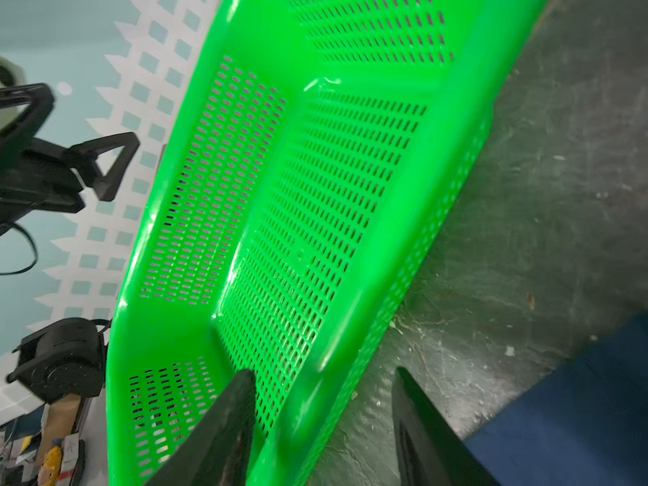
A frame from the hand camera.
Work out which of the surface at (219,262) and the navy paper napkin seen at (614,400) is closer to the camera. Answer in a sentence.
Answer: The nearer one is the navy paper napkin seen at (614,400).
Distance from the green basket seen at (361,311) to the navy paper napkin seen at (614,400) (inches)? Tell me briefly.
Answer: Approximately 4.4 inches.
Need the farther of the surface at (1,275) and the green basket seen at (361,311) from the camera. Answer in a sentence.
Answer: It's the surface at (1,275).
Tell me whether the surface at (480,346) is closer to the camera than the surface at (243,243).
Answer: Yes
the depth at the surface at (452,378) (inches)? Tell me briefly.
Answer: Estimated at 5.9 inches.
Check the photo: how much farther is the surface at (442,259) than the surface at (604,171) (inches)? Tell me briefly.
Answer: 1.6 inches.
